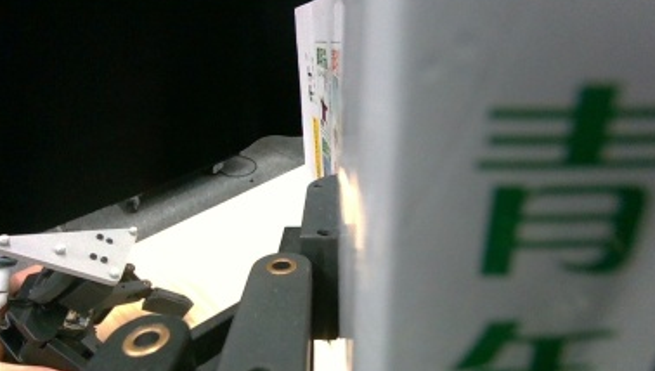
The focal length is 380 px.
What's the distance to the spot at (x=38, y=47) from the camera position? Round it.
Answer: 1.01 m
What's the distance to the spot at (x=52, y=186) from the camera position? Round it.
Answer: 1.18 m
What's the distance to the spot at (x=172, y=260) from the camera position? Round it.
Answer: 0.44 m
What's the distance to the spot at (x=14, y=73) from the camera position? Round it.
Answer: 1.00 m
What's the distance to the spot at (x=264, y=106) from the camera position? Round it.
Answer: 1.66 m
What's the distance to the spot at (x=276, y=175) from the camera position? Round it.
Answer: 1.75 m
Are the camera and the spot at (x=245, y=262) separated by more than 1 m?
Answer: No
